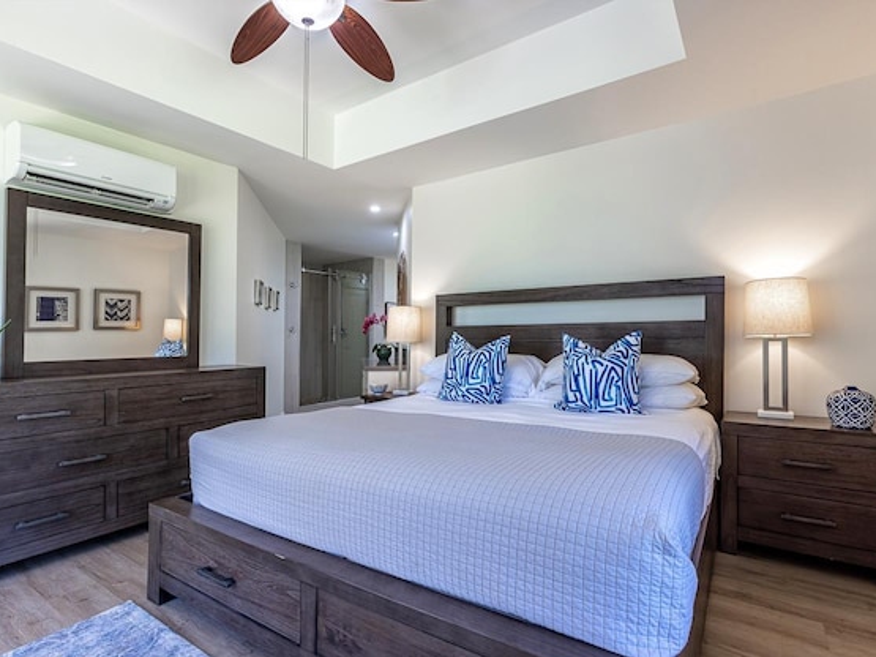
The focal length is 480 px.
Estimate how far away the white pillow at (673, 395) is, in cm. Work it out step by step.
Edge pixels: (639, 400), (704, 393)
Real size ~ 33.9 cm
Size in pixels = sqrt((704 - 639)**2 + (400 - 393)**2) = 65 px
Distance from the camera = focal length * real size / size in pixels = 480 * 33.9 / 65 = 250.3 cm
